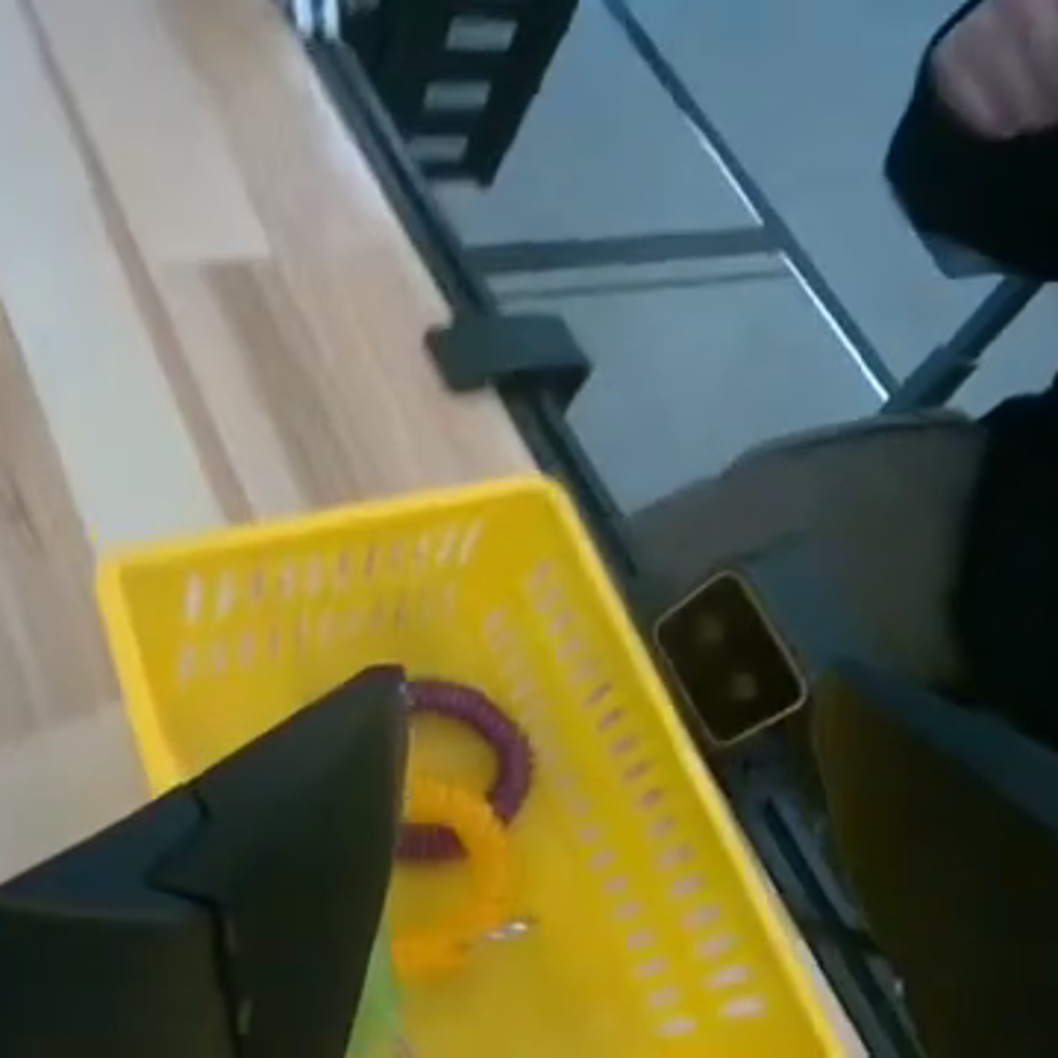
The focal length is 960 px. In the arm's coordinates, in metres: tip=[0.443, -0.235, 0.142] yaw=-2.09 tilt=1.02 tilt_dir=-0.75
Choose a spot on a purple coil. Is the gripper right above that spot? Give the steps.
Purple coil: pixel (451, 700)
Where the gripper would land: (362, 970)
Gap right in the picture ≈ 0.014 m
Gap up in the picture ≈ 0.067 m
Picture right, in the arm's axes = (cos(yaw), sin(yaw)) = (cos(-2.09), sin(-2.09)) = (-0.496, -0.868)
Picture up, in the arm's axes = (-sin(yaw), cos(yaw)) = (0.868, -0.496)
Move = gap right × picture right + gap up × picture up = 0.014 × (-0.496, -0.868) + 0.067 × (0.868, -0.496) = (0.051, -0.045) m
New position = tip + move = (0.443, -0.235) + (0.051, -0.045) = (0.494, -0.280) m
Distance to move = √(0.051² + (-0.045)²) = 0.068 m
Lined up (within 0.02 m)? 0.068 ≥ 0.02, so no
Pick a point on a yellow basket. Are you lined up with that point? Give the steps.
Yellow basket: pixel (445, 583)
Where the gripper would land: (362, 970)
Gap right in the picture ≈ 0.006 m
Gap up in the picture ≈ 0.094 m
Picture right, in the arm's axes = (cos(yaw), sin(yaw)) = (cos(-2.09), sin(-2.09)) = (-0.496, -0.868)
Picture up, in the arm's axes = (-sin(yaw), cos(yaw)) = (0.868, -0.496)
Move = gap right × picture right + gap up × picture up = 0.006 × (-0.496, -0.868) + 0.094 × (0.868, -0.496) = (0.079, -0.052) m
New position = tip + move = (0.443, -0.235) + (0.079, -0.052) = (0.522, -0.287) m
Distance to move = √(0.079² + (-0.052)²) = 0.095 m
Lined up (within 0.02 m)? 0.095 ≥ 0.02, so no
